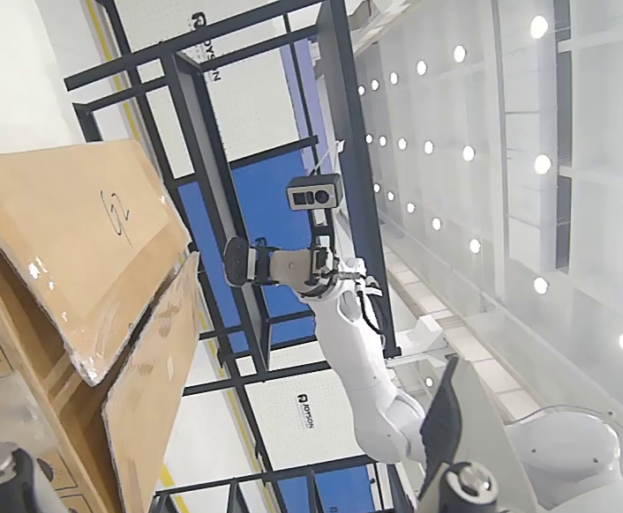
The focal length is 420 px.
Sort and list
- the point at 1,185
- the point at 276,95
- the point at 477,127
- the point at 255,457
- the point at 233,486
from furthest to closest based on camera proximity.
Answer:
1. the point at 477,127
2. the point at 255,457
3. the point at 276,95
4. the point at 233,486
5. the point at 1,185

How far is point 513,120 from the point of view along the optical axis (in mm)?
5418

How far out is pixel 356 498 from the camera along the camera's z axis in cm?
344.9

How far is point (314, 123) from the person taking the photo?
3.08 m

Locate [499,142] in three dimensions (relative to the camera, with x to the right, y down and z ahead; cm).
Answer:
(218.4, -131.0, 563.5)

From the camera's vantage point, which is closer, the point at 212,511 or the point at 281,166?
the point at 212,511

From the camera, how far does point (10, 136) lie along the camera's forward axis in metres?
0.48

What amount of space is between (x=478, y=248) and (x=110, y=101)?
18.789 feet

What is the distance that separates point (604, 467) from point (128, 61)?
1033mm

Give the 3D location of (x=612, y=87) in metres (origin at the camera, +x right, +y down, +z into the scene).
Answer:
(2.721, -1.512, 4.450)

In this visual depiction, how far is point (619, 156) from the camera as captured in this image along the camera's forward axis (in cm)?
452.6

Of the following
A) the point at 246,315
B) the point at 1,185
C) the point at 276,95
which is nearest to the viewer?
the point at 1,185

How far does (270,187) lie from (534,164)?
352.4 cm

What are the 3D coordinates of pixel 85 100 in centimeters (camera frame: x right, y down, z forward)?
(-122.8, -86.5, 231.6)

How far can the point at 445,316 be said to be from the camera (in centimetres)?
652.2

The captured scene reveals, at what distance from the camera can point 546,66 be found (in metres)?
4.97

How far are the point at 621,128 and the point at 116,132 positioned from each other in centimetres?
444.5

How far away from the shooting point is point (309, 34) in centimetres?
117.6

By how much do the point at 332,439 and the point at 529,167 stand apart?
12.559ft

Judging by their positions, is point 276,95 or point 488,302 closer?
point 276,95

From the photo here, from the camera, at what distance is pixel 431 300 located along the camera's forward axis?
670.8 centimetres

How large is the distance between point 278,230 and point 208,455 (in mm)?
1698
